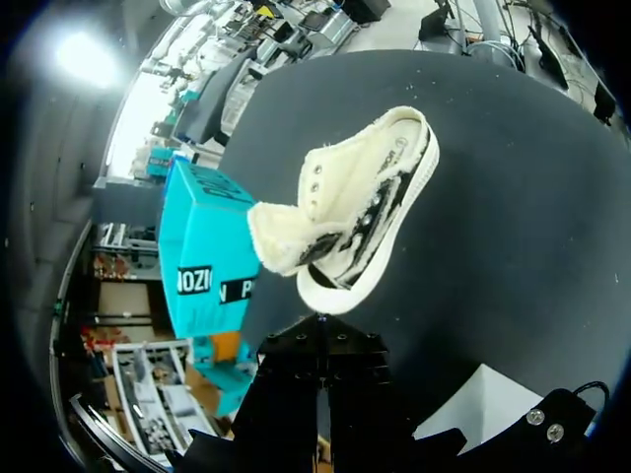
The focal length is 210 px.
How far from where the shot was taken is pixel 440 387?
6.78 inches

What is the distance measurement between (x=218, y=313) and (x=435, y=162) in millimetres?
436

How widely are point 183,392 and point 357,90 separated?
7.424 ft

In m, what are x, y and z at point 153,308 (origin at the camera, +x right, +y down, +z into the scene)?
(-2.944, 1.112, 2.540)

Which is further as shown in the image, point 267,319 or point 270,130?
point 270,130

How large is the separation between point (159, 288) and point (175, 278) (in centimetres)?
358.8

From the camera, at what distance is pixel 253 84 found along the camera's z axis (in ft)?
7.366

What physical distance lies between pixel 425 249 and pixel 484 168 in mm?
116

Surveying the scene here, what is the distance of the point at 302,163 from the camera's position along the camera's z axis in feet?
1.114

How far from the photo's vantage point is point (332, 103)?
1.010ft

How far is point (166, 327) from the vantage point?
2.514 m

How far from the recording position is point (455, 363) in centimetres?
16.8

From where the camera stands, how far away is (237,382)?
1207 millimetres

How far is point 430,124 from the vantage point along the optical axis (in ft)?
0.671

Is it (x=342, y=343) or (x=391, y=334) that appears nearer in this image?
(x=342, y=343)

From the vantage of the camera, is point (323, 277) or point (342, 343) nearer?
point (342, 343)

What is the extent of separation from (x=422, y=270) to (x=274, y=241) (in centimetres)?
15.6

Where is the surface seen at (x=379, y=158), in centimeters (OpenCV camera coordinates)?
(6.1, -9.8, 21.7)

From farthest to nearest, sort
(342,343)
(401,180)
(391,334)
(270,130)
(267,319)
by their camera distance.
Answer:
(270,130) → (267,319) → (391,334) → (401,180) → (342,343)

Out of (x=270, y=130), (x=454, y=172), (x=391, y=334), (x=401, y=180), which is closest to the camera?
(x=401, y=180)

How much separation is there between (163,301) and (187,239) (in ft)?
12.407

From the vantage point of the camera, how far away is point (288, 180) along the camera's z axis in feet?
1.170

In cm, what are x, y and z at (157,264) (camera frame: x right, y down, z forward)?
(-304.3, 37.0, 286.7)
